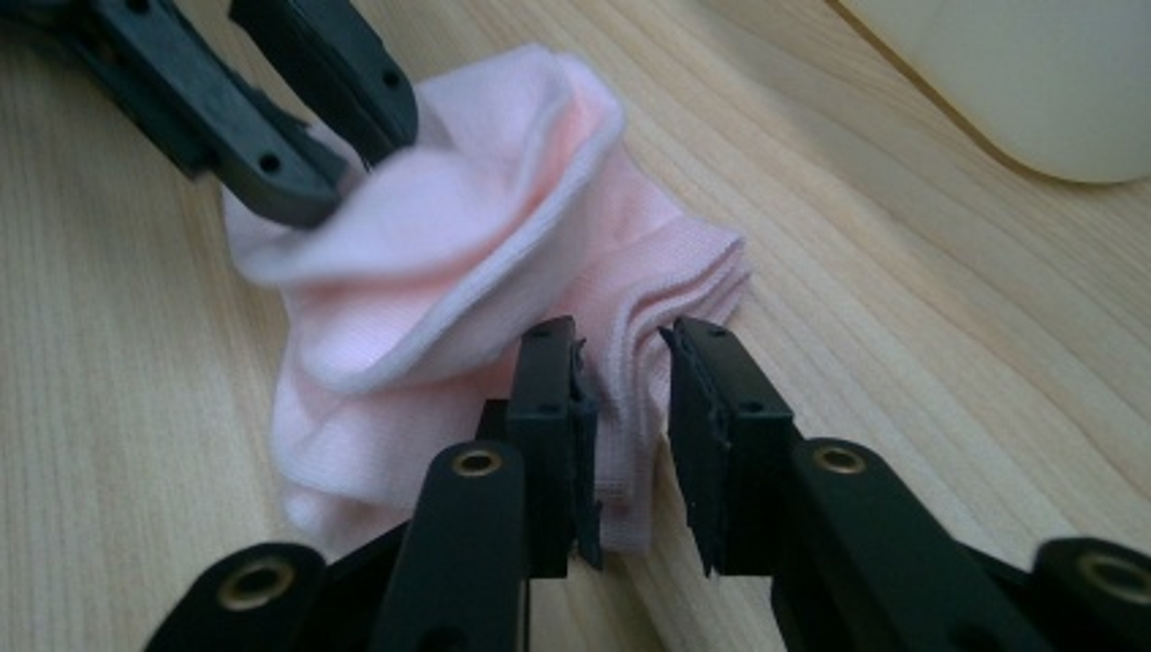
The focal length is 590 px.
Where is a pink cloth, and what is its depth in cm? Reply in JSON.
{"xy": [506, 229], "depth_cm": 8.8}
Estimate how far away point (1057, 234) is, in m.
0.139
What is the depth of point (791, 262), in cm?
13.5
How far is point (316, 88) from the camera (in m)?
0.111
